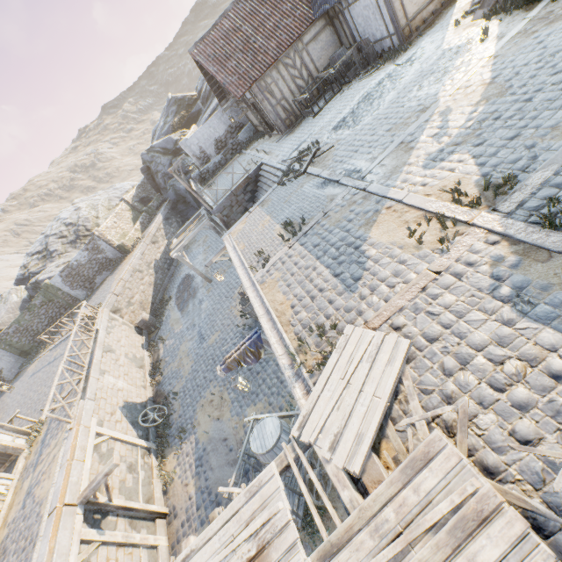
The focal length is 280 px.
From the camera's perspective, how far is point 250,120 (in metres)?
19.8

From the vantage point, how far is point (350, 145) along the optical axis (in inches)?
386

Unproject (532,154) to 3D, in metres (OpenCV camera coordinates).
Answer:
(4.40, -2.21, 4.92)

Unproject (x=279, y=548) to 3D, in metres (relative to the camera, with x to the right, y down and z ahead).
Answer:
(-0.02, 3.32, 3.49)

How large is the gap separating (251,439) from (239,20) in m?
19.5

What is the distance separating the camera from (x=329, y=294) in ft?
19.8

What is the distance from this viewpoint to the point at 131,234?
1043 inches

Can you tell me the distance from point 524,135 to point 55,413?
18.4 metres

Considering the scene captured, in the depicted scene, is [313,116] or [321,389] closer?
[321,389]

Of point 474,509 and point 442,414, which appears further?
point 442,414

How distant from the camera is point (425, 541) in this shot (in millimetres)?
2758

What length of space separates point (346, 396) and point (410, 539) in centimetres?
167

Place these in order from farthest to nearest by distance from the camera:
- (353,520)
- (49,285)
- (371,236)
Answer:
(49,285)
(371,236)
(353,520)

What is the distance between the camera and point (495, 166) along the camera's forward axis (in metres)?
5.28

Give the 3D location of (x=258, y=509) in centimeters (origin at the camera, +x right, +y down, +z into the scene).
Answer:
(-32, 324, 398)

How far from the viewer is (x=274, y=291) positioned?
7414 mm

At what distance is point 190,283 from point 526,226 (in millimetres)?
19613

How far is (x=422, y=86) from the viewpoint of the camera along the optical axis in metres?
9.04

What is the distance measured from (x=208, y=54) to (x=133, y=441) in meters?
19.0

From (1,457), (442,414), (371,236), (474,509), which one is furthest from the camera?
(1,457)

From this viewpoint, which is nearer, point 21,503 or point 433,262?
point 433,262

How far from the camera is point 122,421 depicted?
462 inches

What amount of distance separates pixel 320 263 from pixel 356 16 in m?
13.6
